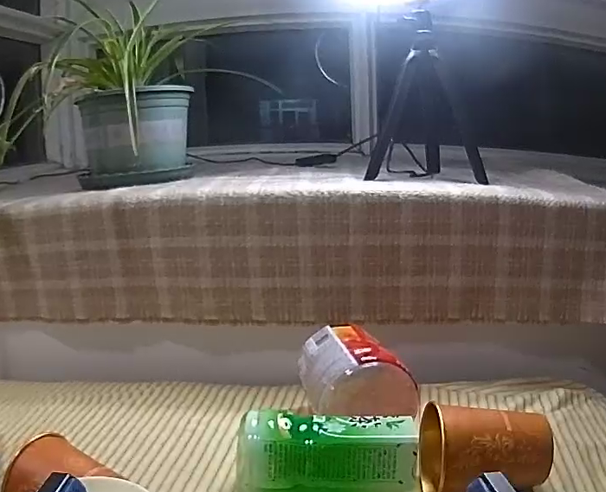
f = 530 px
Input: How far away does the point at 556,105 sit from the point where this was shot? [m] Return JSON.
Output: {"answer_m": 1.177}
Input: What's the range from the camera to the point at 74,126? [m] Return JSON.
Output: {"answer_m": 1.169}
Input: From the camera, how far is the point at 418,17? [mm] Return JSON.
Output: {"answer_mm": 527}
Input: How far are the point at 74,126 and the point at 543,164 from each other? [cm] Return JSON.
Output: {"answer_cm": 110.3}
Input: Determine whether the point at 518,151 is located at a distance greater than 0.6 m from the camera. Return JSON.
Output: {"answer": true}
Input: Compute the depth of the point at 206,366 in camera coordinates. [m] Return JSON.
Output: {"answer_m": 0.524}
